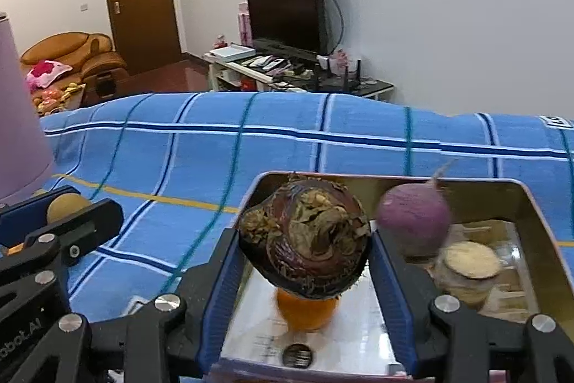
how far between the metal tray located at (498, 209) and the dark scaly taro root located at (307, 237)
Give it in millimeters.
194 mm
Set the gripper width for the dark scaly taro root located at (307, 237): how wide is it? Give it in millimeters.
40 mm
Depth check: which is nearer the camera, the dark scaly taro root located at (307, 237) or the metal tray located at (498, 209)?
the dark scaly taro root
